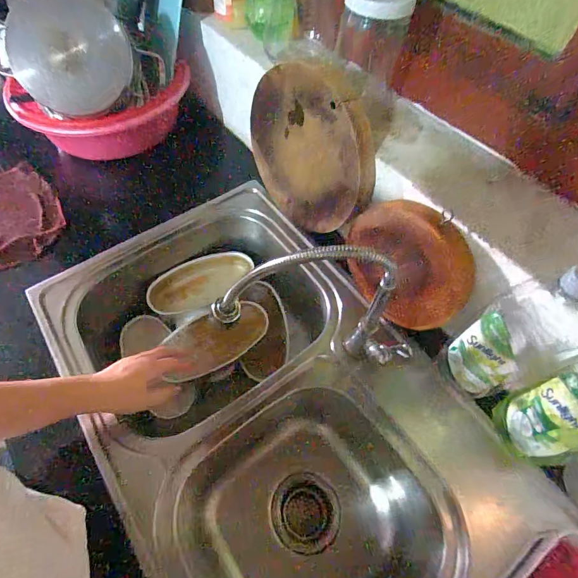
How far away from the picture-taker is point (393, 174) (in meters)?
0.518

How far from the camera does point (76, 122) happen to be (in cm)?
64.9

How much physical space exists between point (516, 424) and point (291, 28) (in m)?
0.694

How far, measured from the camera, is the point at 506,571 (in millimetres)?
476

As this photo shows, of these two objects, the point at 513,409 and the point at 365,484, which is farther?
the point at 365,484

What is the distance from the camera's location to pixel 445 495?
57.1 centimetres

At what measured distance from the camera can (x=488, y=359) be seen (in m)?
0.480

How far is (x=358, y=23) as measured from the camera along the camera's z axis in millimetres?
465

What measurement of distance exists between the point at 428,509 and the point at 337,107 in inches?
23.39

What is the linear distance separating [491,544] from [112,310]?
695mm

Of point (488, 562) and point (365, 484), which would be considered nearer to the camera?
point (488, 562)

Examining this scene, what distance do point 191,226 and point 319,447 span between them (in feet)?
1.561

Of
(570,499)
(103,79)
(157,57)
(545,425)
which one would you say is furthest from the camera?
(157,57)

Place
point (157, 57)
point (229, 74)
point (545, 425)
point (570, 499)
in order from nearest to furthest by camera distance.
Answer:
1. point (545, 425)
2. point (570, 499)
3. point (157, 57)
4. point (229, 74)

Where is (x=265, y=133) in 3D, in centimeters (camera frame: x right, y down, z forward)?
(-4.2, -27.4, 63.4)

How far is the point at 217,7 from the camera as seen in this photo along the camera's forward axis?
68.2 cm

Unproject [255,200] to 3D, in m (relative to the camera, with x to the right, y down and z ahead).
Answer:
(-0.070, -0.181, 0.733)

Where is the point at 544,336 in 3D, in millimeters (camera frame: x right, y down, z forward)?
(286, 51, 439)

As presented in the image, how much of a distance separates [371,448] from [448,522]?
146 millimetres

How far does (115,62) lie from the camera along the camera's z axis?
1.955 feet

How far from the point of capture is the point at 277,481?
0.672 m

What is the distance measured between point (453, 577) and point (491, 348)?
28.9 cm

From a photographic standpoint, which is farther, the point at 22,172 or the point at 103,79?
the point at 22,172
